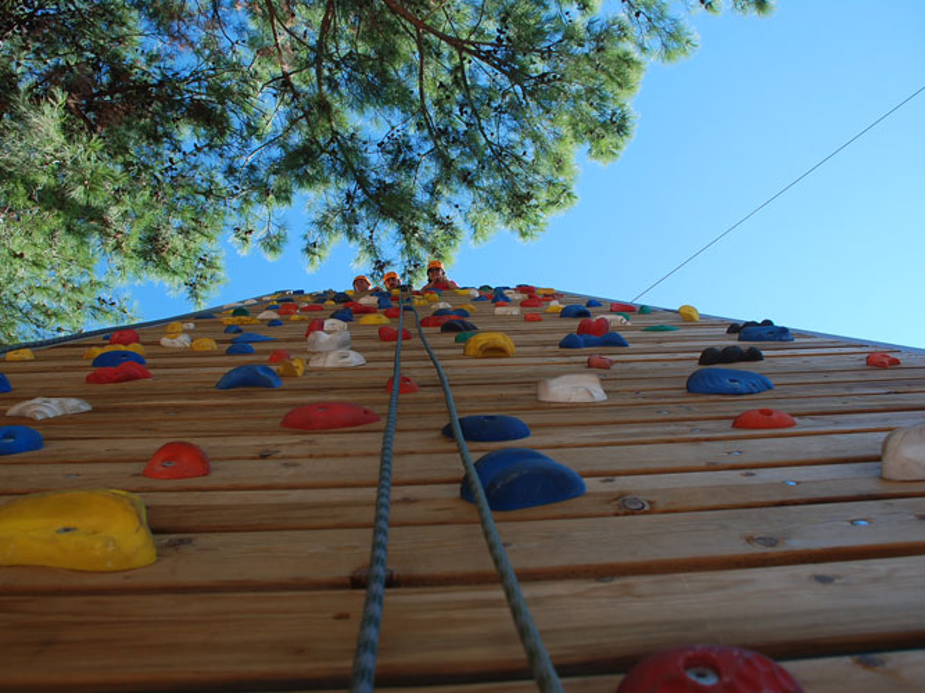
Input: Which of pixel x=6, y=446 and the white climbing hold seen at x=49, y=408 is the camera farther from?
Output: The white climbing hold seen at x=49, y=408
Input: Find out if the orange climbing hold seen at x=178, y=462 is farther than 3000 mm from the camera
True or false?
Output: False
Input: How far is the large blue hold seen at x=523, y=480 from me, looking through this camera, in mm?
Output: 1257 mm
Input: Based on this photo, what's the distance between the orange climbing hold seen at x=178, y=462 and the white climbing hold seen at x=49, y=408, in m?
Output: 0.603 m
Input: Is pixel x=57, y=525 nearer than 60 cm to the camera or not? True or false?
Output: False
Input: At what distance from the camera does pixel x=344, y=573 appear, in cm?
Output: 108.9 cm
